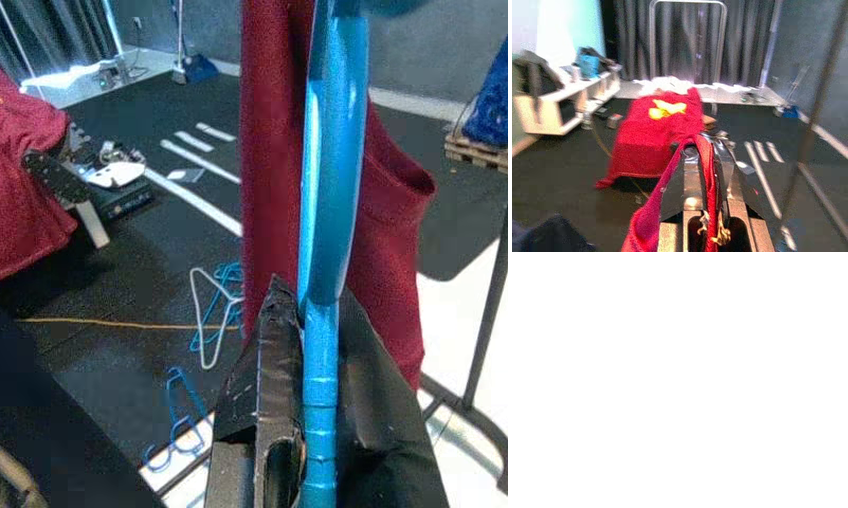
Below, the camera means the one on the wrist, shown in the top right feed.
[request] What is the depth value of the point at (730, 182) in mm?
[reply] 71
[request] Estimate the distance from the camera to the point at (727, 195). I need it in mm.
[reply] 68
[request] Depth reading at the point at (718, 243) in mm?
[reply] 65
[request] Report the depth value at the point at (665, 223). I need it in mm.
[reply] 63
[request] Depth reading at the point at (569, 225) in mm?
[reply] 490
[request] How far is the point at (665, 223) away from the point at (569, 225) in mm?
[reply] 541
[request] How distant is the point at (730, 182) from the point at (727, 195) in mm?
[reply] 5
